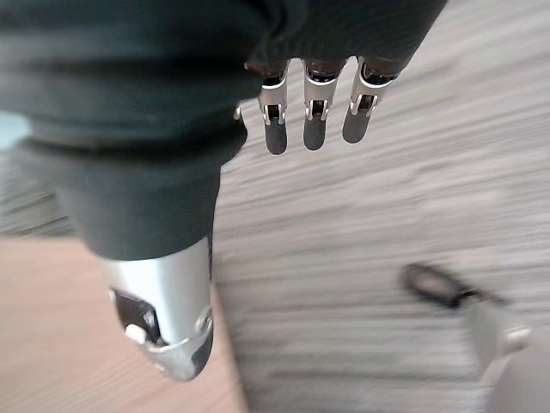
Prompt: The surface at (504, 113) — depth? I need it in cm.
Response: Depth: 53.7 centimetres.

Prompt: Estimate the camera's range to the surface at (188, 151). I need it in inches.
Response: It's 2.4 inches away.

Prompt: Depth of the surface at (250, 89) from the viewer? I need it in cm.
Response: About 6.5 centimetres from the camera.

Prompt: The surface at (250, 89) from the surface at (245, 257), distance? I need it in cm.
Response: They're about 73.3 centimetres apart.

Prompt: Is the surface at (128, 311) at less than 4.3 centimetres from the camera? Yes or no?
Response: no

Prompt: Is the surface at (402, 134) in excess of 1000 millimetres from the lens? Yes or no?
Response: no

